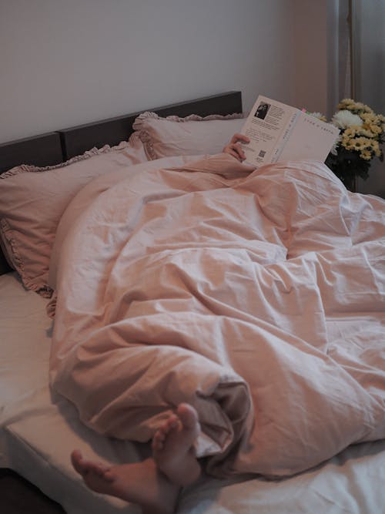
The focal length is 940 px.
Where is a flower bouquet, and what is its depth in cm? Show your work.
Location: (355, 141)
Endpoints: (348, 189), (361, 102)
Apparent size = sqrt((361 - 348)^2 + (189 - 102)^2) = 88 px
True size ≈ 33.6 cm
Distance from the camera = focal length * true size / apparent size = 940 * 33.6 / 88 = 358.9 cm
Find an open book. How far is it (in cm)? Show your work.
Location: (285, 134)
Endpoints: (242, 129), (335, 139)
Apparent size = sqrt((335 - 242)^2 + (139 - 129)^2) = 94 px
True size ≈ 31.8 cm
Distance from the camera = focal length * true size / apparent size = 940 * 31.8 / 94 = 318.0 cm
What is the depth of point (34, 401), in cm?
248.3
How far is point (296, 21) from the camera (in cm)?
420.5
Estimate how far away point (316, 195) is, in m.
2.97
